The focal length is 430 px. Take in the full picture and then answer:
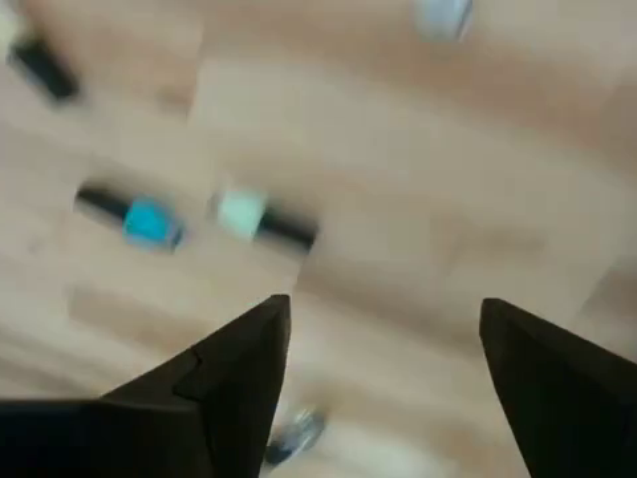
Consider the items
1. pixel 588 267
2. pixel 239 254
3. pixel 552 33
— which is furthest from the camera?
pixel 239 254

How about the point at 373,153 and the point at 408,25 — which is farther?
the point at 373,153

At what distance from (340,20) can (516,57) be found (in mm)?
82

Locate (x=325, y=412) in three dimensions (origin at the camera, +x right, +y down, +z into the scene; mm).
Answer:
(6, 121, 299)

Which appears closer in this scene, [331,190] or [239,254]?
[331,190]

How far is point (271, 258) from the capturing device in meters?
0.259

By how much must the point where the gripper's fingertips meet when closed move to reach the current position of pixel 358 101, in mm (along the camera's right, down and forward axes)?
(3, -86, 102)

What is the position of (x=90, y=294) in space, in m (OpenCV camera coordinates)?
(-0.159, 0.039, 0.309)

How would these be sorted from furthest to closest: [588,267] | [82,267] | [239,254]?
[82,267] > [239,254] > [588,267]

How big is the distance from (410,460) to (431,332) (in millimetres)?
110

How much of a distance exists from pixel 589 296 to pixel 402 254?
0.102 meters

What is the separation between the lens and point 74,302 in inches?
12.45

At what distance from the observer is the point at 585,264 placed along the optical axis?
0.213 meters

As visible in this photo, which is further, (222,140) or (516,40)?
(222,140)

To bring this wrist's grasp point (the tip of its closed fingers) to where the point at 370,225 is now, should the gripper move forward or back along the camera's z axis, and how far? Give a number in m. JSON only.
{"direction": "forward", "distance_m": 0.126}

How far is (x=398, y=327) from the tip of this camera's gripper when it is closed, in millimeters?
155

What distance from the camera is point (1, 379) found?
37.7 centimetres

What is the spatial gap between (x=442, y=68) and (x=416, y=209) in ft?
0.230

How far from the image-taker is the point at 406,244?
234mm

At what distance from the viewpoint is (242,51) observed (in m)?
0.215

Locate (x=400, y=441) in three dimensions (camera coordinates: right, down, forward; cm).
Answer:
(5.7, 14.1, 29.3)

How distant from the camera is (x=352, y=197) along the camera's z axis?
23.1 cm

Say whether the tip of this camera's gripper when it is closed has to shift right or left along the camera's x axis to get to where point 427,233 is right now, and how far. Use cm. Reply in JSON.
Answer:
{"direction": "right", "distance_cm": 4.2}

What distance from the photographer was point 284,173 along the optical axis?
0.772ft

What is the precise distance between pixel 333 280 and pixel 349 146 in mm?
80

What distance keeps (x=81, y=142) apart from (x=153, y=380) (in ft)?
0.783

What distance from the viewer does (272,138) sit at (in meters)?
0.229
